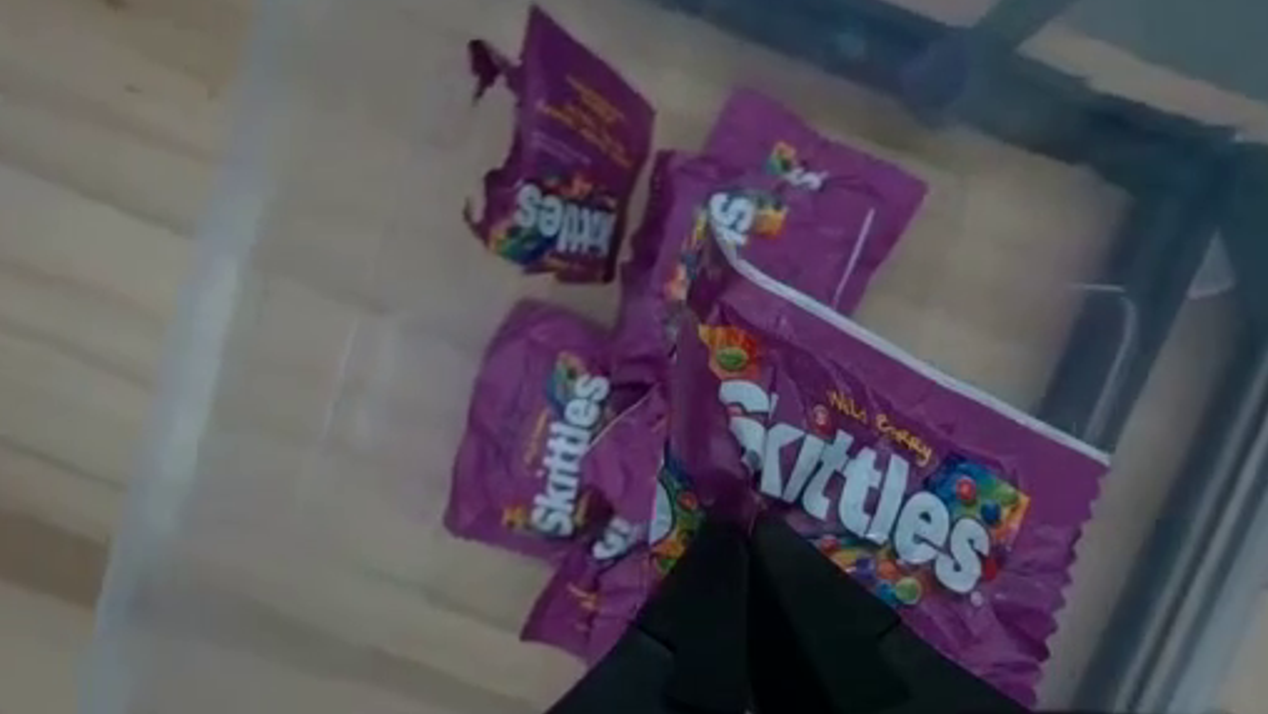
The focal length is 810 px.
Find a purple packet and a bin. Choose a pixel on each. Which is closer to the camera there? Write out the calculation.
Purple packet: pixel (550, 223), depth ≈ 22.0 cm
Bin: pixel (1149, 113), depth ≈ 25.4 cm
Compare the depths: 22.0 < 25.4
Answer: purple packet
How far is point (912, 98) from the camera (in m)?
0.268
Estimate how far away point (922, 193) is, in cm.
26.4
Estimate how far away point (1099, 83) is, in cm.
26.6
